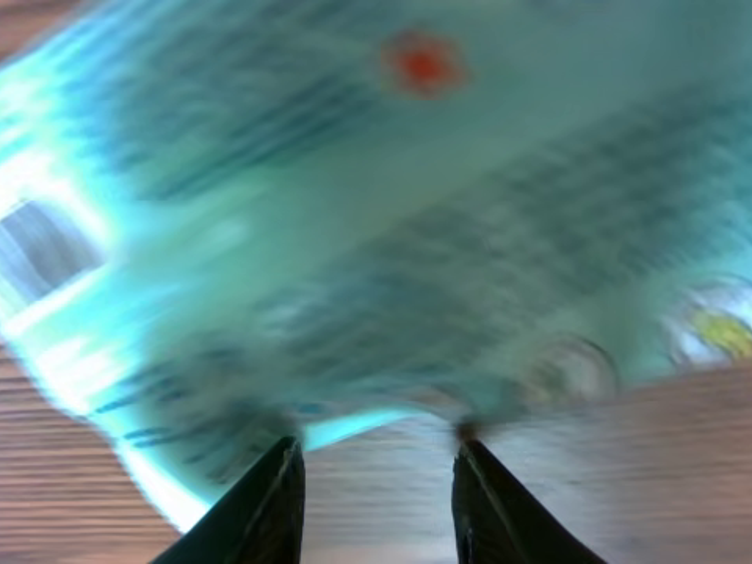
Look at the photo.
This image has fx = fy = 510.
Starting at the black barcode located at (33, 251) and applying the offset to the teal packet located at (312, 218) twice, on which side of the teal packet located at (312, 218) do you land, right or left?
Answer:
right
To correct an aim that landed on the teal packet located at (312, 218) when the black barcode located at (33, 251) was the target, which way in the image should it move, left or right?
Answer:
left
